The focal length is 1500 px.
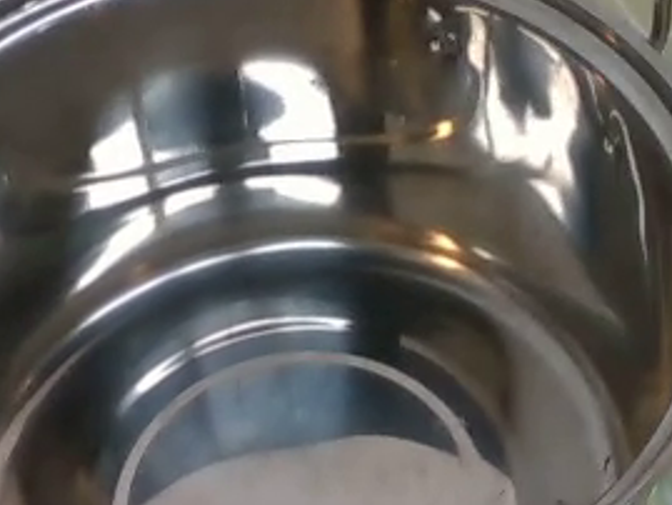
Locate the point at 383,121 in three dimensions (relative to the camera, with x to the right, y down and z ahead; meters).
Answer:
(0.015, -0.043, 0.488)

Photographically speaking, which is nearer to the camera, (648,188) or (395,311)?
(648,188)

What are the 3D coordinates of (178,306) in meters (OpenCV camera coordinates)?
(-0.053, 0.018, 0.511)

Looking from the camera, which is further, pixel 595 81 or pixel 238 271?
pixel 238 271

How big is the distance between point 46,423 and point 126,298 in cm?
5.1

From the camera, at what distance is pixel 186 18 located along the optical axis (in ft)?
1.52

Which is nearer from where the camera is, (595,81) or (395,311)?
(595,81)

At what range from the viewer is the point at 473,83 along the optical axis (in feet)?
1.50

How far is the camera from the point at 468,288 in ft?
1.63

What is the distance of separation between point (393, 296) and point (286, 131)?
0.07 meters

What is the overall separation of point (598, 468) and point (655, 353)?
49mm

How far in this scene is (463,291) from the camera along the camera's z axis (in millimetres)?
498

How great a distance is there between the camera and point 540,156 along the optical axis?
0.45 meters

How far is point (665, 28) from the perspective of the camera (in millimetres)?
433

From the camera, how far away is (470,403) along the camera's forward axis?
48.6 cm

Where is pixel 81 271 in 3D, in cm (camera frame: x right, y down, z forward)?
(-8.3, 0.6, 49.2)

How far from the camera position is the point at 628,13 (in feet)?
2.06

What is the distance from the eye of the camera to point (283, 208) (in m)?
0.51

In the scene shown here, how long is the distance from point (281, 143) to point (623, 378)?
137 millimetres

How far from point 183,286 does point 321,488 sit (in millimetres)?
86
